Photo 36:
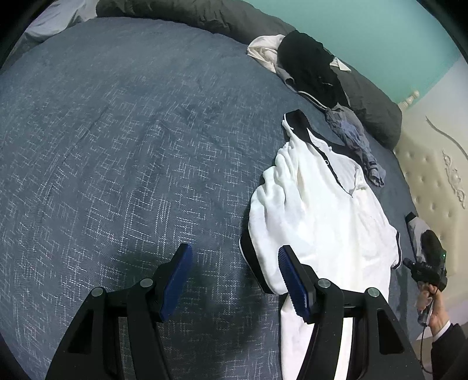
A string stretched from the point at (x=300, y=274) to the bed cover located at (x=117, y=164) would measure 180 mm.
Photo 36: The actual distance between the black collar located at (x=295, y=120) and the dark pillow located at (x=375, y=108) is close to 870 mm.
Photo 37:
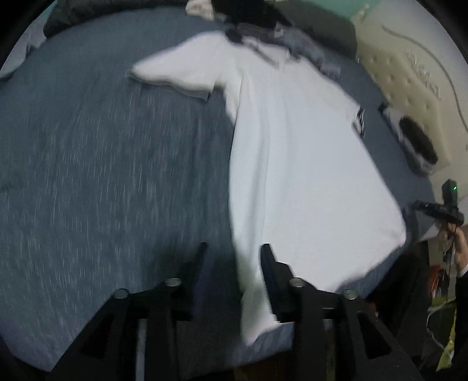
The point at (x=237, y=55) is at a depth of 335 mm.
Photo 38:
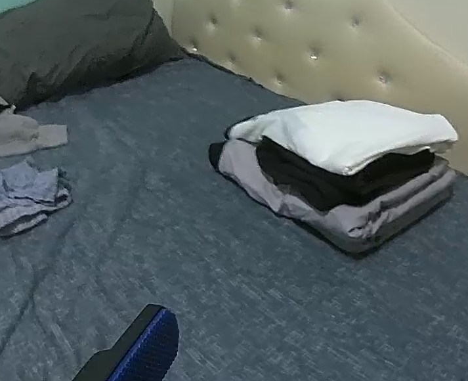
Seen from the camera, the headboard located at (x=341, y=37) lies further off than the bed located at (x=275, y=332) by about 368 mm.
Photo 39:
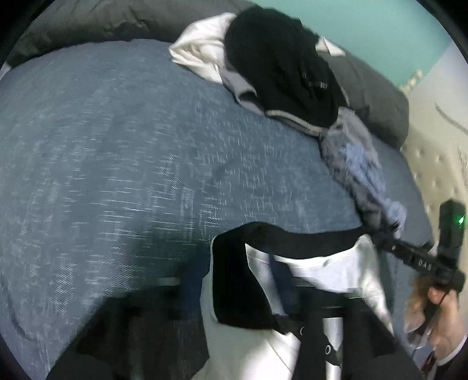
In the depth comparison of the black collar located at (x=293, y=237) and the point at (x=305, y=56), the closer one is the black collar located at (x=293, y=237).
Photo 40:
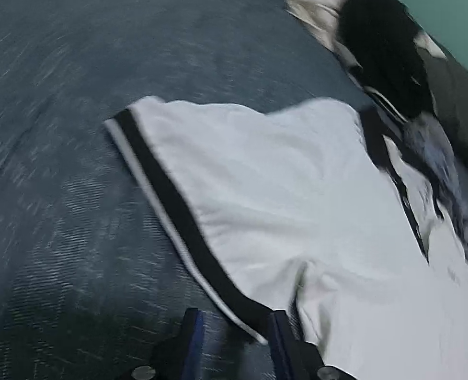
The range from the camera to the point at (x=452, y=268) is 378 mm.
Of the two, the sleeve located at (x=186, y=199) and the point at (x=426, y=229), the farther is the point at (x=426, y=229).
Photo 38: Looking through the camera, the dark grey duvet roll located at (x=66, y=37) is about 969 mm away.
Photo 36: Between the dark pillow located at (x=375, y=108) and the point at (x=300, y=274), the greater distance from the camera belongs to the dark pillow located at (x=375, y=108).
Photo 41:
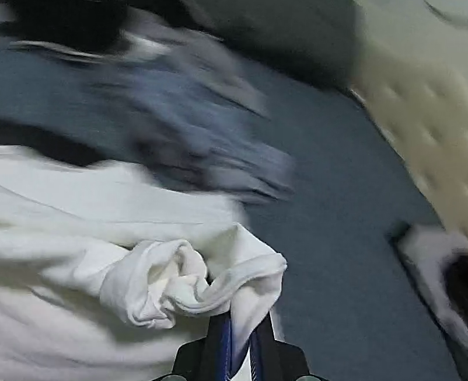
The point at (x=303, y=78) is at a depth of 957 mm.
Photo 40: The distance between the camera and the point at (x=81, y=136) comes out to 162 mm.
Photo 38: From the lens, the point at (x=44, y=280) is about 523 mm away.
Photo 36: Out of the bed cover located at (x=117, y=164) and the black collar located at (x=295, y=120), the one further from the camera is the black collar.
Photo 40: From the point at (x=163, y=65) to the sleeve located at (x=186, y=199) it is 144 mm.
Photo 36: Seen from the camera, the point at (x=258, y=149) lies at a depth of 256 mm.
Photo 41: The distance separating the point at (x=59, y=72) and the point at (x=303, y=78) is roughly 695 mm.
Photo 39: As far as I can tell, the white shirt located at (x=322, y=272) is 173 mm from the camera.
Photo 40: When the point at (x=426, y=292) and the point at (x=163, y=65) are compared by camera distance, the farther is the point at (x=426, y=292).
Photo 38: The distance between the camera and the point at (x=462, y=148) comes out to 691 mm.
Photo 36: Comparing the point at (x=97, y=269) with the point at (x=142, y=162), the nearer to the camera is the point at (x=97, y=269).
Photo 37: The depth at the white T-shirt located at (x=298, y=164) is 280 mm.
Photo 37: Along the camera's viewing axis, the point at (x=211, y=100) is 269 mm out.
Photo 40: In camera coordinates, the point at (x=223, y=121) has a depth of 223 mm.
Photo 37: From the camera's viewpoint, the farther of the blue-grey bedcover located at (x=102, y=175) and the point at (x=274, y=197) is the point at (x=274, y=197).
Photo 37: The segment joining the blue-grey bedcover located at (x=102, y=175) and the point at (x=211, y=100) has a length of 207 mm.
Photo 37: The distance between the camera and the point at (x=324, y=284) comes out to 225 mm.
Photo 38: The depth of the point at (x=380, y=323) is 477 mm.
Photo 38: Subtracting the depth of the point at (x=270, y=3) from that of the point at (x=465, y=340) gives -528 mm.
